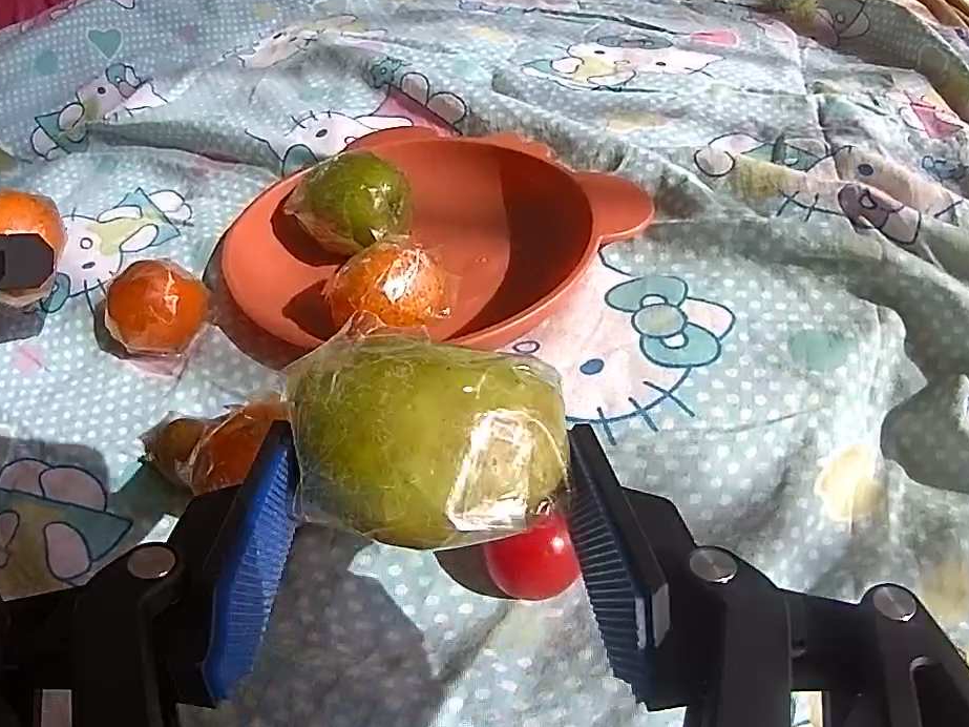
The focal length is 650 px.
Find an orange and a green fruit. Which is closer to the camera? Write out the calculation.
Orange: pixel (154, 305), depth ≈ 22.4 cm
Green fruit: pixel (423, 442), depth ≈ 9.6 cm
Comparison: 9.6 < 22.4
Closer: green fruit
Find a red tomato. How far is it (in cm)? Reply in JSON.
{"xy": [533, 566], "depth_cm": 14.6}
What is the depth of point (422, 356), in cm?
10.7
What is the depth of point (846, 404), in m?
0.168
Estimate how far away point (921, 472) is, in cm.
15.6
